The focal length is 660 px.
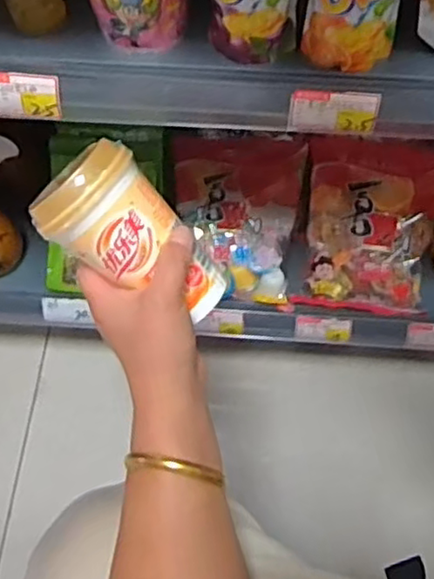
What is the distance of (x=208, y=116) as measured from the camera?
0.542 m

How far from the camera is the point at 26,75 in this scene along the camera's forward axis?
0.539 m

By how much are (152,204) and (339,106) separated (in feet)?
0.615

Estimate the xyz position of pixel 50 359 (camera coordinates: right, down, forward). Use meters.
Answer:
(-0.252, 0.104, 1.030)

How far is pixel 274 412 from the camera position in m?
0.955

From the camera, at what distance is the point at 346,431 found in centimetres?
95.0

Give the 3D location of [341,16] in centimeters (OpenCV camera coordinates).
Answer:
(9.4, -20.7, 47.5)

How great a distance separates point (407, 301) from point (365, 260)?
7.8 centimetres

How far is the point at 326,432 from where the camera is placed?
0.951 metres

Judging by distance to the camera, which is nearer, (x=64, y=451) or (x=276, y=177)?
(x=276, y=177)

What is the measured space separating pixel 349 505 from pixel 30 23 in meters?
0.723

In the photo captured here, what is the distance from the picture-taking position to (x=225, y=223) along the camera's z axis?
0.841 m

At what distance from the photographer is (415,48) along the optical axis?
1.706 feet

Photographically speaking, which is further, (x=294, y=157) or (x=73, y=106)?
(x=294, y=157)

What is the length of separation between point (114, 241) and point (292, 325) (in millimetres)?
473

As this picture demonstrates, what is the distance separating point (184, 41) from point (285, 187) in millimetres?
319

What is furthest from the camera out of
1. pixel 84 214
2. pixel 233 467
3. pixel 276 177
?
pixel 233 467

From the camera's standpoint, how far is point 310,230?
83.4 cm

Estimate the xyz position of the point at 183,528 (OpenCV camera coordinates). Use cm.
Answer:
(-2.0, 14.3, 41.9)

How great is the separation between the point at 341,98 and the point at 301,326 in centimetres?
40.7

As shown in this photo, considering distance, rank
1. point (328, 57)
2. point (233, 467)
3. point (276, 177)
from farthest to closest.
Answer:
point (233, 467) > point (276, 177) > point (328, 57)

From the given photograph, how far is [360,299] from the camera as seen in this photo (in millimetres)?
850

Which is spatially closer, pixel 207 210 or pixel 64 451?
pixel 207 210
